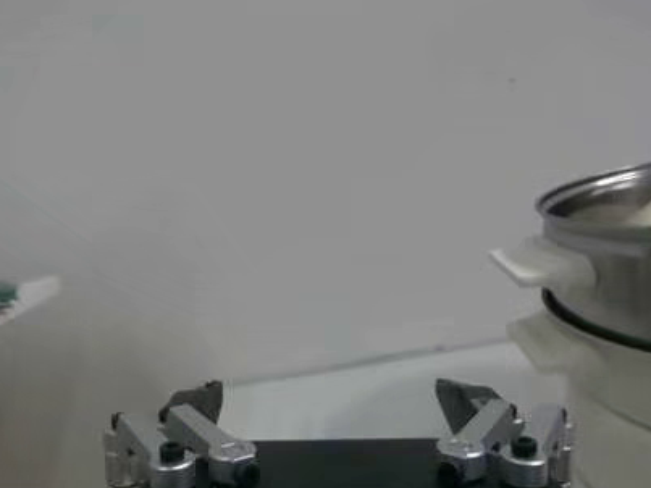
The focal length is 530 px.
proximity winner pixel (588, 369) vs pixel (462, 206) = pixel (588, 369)
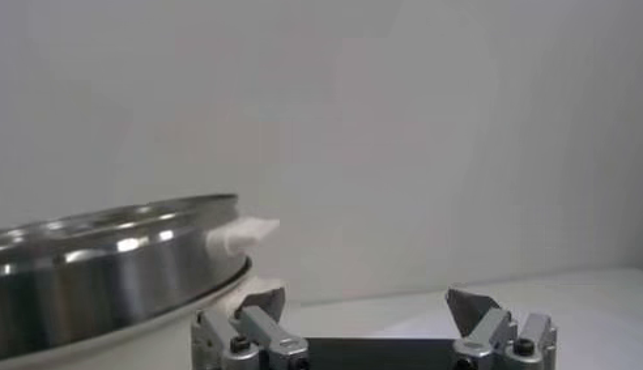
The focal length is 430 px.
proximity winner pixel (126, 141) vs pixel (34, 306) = pixel (34, 306)
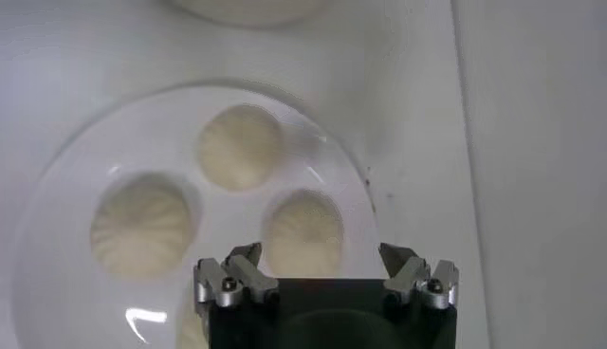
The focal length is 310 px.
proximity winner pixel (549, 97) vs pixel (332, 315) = pixel (332, 315)
